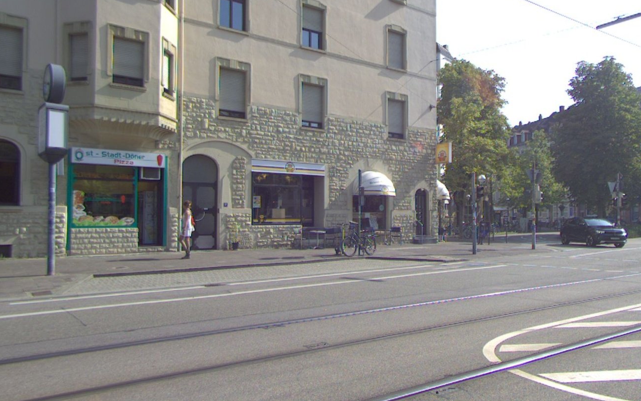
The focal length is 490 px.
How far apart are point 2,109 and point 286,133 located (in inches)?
395

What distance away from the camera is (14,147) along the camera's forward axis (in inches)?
632

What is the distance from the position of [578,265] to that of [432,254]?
548 cm

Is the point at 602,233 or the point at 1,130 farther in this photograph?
the point at 602,233

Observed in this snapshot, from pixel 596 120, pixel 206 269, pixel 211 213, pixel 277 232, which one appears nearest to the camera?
pixel 206 269

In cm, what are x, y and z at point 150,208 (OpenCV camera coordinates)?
(-662, 29, 1952)

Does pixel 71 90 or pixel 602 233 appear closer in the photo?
pixel 71 90

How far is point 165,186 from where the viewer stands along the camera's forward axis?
18377 millimetres

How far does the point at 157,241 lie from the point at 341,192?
8642mm

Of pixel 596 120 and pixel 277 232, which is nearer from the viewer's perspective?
pixel 277 232

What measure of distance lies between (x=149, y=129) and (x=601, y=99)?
32340 millimetres

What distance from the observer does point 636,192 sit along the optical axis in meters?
41.4

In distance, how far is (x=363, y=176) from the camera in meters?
22.8

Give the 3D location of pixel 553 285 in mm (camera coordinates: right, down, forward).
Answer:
(4822, 1687, 9793)

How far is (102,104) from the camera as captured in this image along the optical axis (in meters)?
16.3

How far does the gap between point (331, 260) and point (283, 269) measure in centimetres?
262

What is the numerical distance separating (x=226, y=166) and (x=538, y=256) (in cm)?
1269

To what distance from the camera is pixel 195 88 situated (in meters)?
19.1

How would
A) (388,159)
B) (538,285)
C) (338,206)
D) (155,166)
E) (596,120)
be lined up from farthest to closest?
(596,120) → (388,159) → (338,206) → (155,166) → (538,285)

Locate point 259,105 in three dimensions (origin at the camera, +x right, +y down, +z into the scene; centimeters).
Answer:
(-252, -382, 2061)

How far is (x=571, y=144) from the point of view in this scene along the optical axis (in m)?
36.7

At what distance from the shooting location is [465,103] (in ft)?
108

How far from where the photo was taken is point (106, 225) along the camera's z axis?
17235mm
